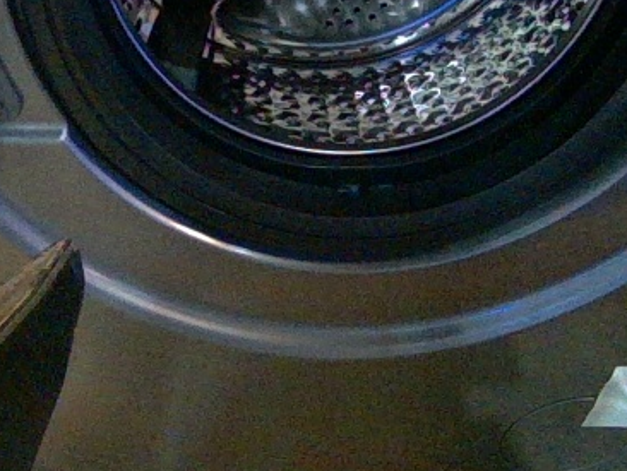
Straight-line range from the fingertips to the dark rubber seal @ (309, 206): 353 mm.
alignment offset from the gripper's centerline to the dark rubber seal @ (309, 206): Right 4 mm / down 196 mm.
